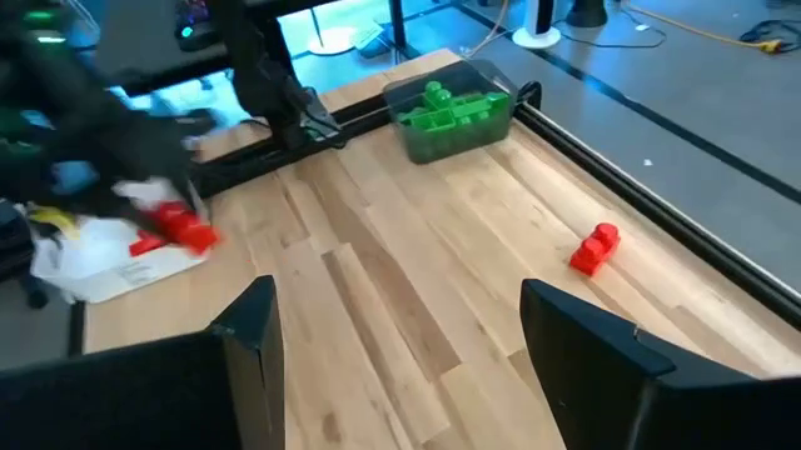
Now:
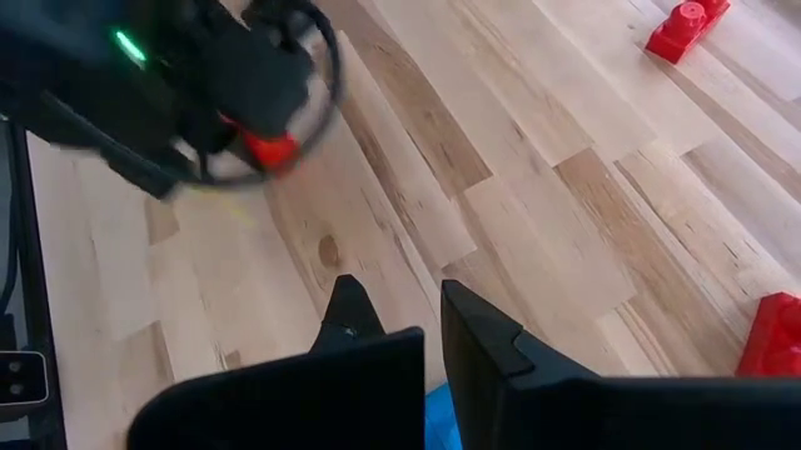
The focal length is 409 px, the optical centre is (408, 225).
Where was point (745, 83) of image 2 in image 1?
[641, 293]
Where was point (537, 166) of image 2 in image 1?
[496, 356]
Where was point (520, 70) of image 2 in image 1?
[480, 278]
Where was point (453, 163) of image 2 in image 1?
[431, 352]
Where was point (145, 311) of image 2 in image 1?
out of view
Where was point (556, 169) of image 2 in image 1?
[510, 359]
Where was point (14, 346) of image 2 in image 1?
out of view
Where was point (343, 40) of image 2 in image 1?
[347, 250]
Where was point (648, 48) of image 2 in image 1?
[571, 264]
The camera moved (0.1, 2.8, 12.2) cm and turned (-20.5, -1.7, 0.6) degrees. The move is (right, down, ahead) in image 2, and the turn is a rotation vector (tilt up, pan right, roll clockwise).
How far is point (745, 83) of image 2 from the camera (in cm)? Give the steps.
Match in image 1: (641, 293)
Lens distortion: small
With the camera's turn undone = (641, 293) rotated by (20.5, 1.7, -0.6) degrees = (659, 142)
Shift in x = 659 - 745 = -86 px
Pixels from centre = 659 - 408 = 251 px
Depth = (focal length * move right - pixels from centre * move ahead) / shift = (409 * 0.1 - 251 * 12.2) / (-86) = (40.9 - 3062.2) / (-86) = -3021.3 / (-86) = 35.1 cm
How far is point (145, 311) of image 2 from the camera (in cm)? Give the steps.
Match in image 1: out of view, so can't triangulate
Estimated depth ~ 34.5 cm
